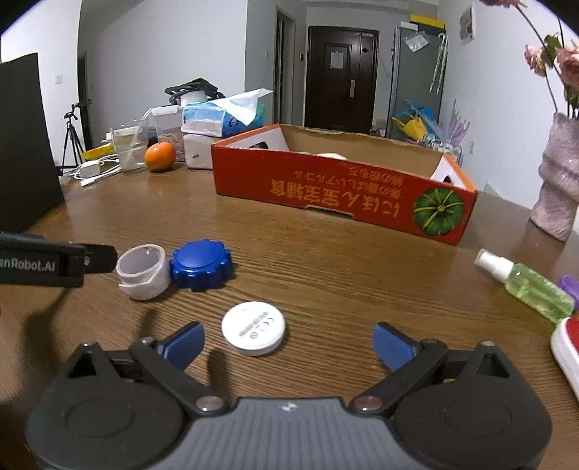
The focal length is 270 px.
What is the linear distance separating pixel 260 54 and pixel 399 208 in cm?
301.2

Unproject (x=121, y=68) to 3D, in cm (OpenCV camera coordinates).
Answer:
(-218.0, -247.7, 227.0)

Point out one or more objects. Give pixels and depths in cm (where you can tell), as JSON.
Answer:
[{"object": "orange cardboard box", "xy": [344, 192], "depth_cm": 28.6}, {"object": "pale vase", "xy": [559, 192]}, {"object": "white round disc", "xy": [253, 328], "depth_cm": 16.3}, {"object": "purple cap", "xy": [570, 284]}, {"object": "orange fruit", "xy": [160, 156], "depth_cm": 43.4}, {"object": "green spray bottle", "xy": [525, 286]}]

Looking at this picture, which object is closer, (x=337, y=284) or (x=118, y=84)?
(x=337, y=284)

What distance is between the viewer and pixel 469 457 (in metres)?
0.032

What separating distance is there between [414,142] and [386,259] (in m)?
2.373

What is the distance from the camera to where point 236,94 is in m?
2.284

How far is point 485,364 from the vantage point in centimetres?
7.0

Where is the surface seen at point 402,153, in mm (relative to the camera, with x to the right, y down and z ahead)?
(200, -192, 427)

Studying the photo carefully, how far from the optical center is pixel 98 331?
0.158 meters

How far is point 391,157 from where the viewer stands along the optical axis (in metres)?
0.439

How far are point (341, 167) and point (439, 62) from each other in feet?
9.440

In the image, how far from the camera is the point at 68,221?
0.982 ft

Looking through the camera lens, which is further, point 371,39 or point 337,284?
point 371,39

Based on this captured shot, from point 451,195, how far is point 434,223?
0.128 feet

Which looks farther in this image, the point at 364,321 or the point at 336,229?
the point at 336,229

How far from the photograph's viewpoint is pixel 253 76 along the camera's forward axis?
2.329 meters

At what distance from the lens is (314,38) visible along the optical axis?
329.6cm
